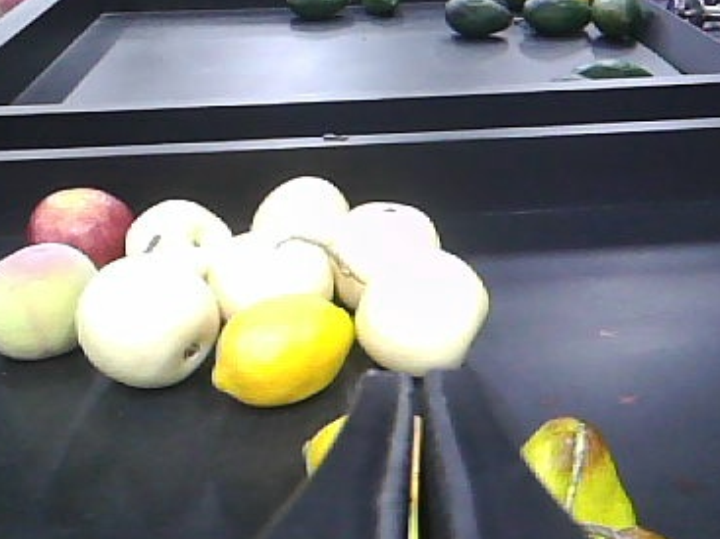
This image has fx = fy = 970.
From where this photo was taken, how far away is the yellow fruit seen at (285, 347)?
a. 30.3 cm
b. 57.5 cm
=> b. 57.5 cm
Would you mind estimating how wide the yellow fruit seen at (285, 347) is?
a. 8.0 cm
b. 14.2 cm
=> a. 8.0 cm
